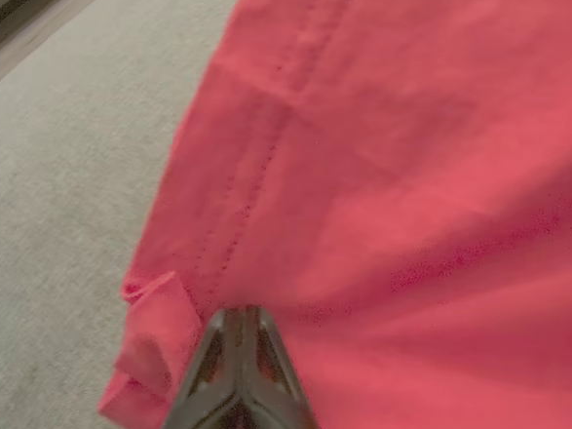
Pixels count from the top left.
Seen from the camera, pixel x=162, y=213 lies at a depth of 103 millimetres.
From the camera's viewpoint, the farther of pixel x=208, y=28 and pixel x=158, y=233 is pixel x=208, y=28.
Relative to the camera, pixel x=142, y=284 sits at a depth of 104 millimetres.
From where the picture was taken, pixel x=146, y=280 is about 104 millimetres away.
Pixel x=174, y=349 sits 95 millimetres from the camera.
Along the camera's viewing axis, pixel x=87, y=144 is 239 millimetres out.
